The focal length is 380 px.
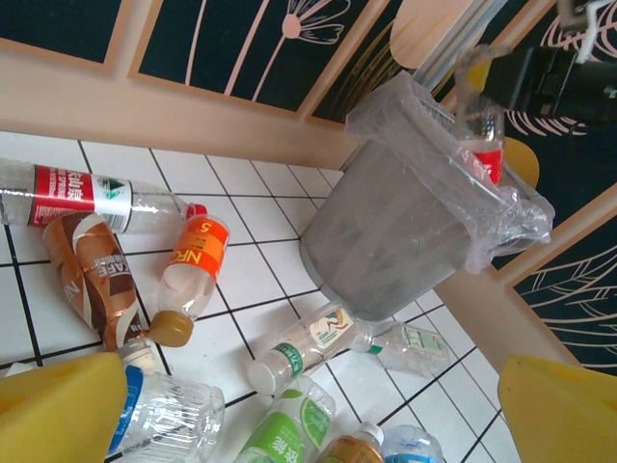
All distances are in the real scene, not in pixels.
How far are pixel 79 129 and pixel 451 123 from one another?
0.56 metres

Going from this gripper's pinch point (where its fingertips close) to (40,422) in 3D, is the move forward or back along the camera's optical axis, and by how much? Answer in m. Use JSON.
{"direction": "back", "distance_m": 0.027}

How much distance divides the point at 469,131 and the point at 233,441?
42.0 cm

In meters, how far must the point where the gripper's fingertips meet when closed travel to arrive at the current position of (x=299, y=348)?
0.34

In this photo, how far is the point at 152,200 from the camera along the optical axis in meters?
0.45

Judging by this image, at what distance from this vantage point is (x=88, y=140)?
531mm

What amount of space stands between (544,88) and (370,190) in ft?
0.73

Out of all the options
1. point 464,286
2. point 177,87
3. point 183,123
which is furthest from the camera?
point 464,286

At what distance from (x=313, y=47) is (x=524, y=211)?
0.42 m

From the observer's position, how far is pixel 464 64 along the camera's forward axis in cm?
43.0

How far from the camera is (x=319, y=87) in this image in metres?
0.71

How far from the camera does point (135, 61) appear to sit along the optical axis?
1.590 ft

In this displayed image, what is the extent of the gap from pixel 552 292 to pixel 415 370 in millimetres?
360

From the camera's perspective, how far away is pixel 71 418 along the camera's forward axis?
74mm

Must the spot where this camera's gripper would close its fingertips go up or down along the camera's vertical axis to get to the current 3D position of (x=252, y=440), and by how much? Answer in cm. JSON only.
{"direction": "down", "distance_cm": 15.0}

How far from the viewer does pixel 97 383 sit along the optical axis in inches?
3.27

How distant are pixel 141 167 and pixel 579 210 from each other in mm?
752

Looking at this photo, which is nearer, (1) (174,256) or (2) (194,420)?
(2) (194,420)

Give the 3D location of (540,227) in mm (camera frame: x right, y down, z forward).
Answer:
(274, -8, 444)

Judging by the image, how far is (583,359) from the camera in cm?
69.3

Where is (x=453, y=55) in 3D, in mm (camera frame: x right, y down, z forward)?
(310, -376, 799)

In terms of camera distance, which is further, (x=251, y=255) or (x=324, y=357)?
(x=251, y=255)

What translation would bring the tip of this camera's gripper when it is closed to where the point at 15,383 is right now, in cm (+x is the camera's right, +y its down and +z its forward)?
(-5.8, -0.5, -2.0)

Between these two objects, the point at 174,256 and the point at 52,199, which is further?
the point at 174,256

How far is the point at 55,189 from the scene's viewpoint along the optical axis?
1.215ft

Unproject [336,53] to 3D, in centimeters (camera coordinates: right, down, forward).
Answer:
(5.3, -31.6, 66.6)

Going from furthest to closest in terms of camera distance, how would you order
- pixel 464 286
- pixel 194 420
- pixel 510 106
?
pixel 464 286, pixel 510 106, pixel 194 420
